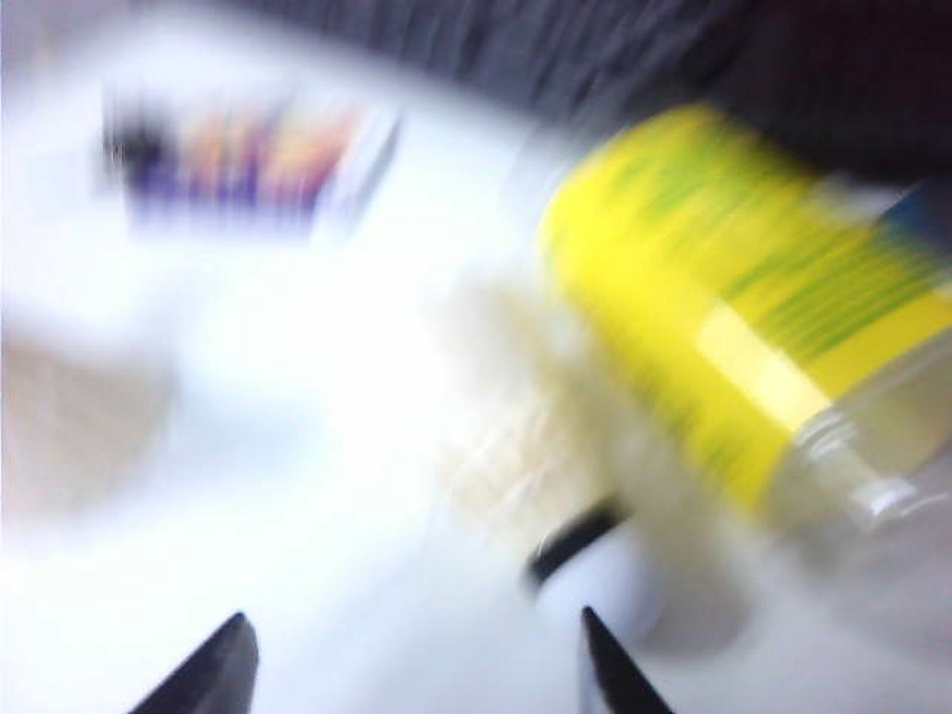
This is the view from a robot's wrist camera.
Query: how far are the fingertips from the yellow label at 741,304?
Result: Close to 8.4 cm.
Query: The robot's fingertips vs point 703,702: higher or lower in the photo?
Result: The robot's fingertips are higher in the photo.
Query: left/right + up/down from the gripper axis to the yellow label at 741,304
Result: Move 5.8 cm right and 2.1 cm up.
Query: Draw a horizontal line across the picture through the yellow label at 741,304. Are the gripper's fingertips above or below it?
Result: In the picture, the gripper's fingertips are below the yellow label at 741,304.
